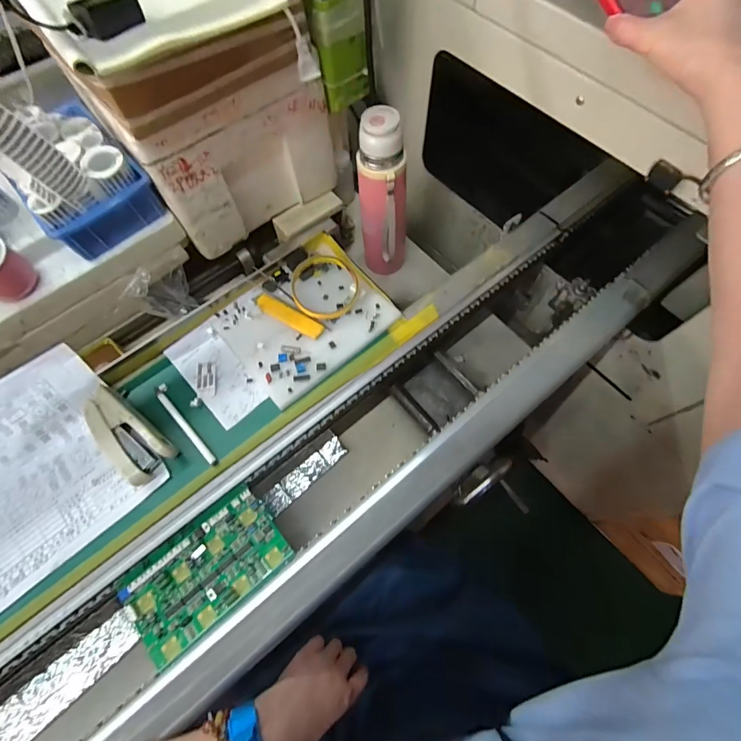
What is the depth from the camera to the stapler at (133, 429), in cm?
42.7
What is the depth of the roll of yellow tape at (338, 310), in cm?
49.1
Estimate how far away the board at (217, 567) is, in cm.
39.6
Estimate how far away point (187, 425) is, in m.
0.436
